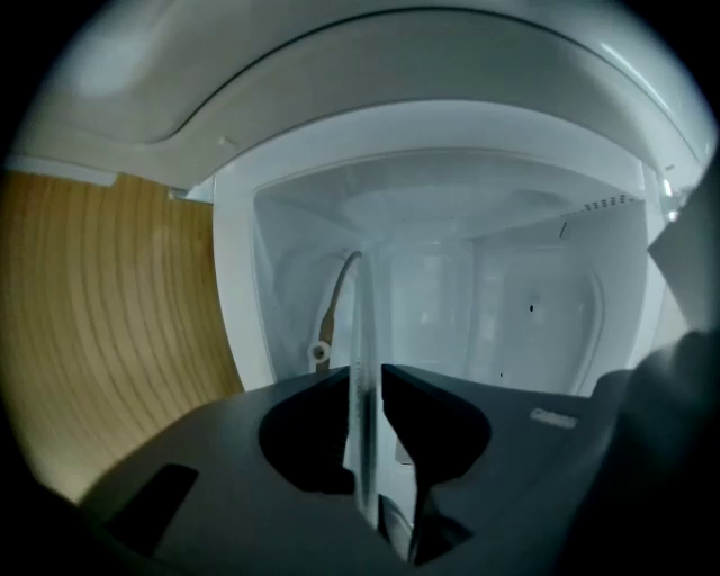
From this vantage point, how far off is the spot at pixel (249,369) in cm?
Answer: 7.5 cm.
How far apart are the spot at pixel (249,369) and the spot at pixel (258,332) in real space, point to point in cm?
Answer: 2.9 cm.
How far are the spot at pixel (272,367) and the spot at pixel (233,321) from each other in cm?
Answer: 2.8 cm.
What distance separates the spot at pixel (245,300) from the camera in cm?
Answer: 6.6 cm.
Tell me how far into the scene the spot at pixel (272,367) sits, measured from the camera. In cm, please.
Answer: 7.0 cm.
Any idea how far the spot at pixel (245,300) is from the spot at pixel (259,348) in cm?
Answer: 2.3 cm.
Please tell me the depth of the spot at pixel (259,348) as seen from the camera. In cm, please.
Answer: 6.9 cm.
